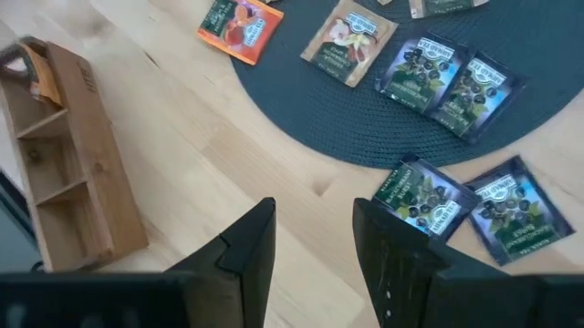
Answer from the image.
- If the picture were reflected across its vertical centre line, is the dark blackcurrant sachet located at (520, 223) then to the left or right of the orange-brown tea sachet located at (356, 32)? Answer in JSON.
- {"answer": "left"}
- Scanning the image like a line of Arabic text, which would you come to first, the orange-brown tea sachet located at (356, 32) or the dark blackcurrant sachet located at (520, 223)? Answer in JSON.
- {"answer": "the dark blackcurrant sachet"}
